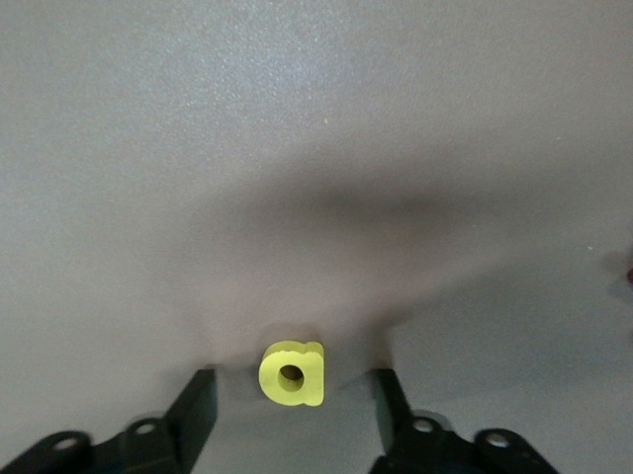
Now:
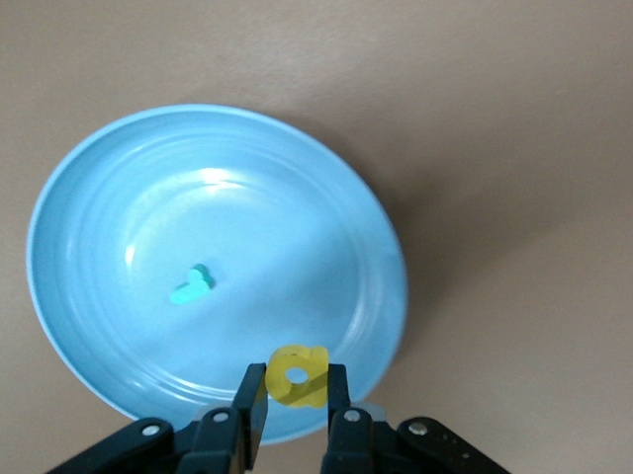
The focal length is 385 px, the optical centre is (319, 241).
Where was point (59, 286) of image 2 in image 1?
out of view
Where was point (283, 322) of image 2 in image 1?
out of view
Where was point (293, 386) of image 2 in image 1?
moved
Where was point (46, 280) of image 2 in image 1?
out of view
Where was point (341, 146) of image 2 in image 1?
out of view
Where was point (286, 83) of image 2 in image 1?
out of view
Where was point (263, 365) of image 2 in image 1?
on the gripper
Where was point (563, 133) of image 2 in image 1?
out of view
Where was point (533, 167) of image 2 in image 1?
out of view
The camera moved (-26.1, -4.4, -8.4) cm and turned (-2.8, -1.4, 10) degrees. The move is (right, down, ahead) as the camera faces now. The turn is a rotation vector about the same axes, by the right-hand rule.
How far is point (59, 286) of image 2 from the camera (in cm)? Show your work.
In image 1: out of view, so can't triangulate
Depth ≈ 20.4 cm
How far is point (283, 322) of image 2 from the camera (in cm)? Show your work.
In image 1: out of view, so can't triangulate
Depth ≈ 22.5 cm
